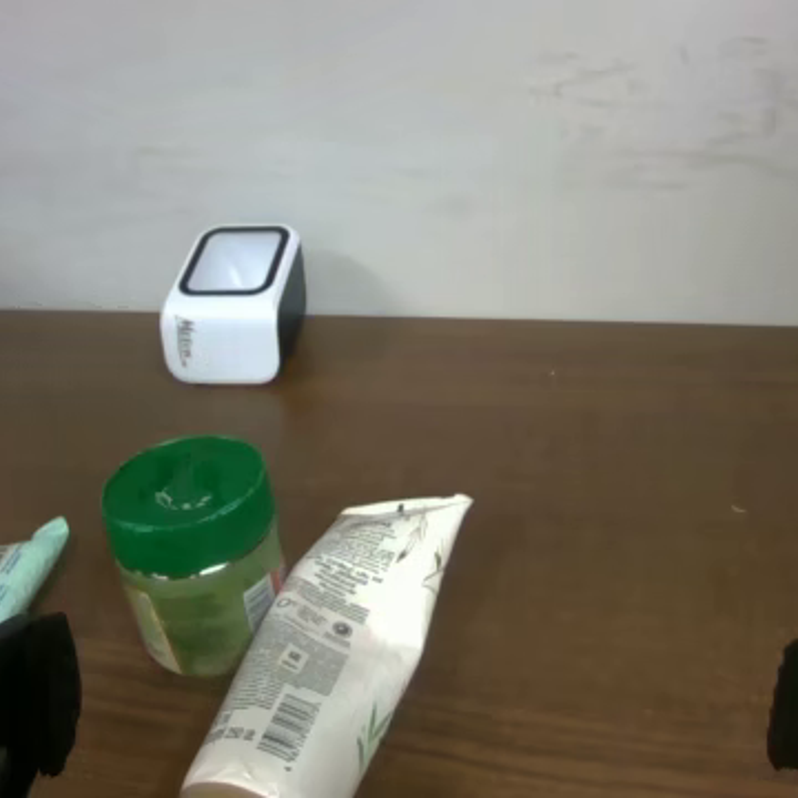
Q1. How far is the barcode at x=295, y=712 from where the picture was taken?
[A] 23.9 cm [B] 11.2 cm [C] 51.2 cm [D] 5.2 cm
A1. [A]

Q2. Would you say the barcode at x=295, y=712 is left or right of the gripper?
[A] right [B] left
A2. [B]

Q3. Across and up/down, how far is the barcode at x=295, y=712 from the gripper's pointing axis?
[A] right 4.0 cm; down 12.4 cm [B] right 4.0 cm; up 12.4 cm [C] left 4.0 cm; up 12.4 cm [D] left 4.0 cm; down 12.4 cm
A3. [D]

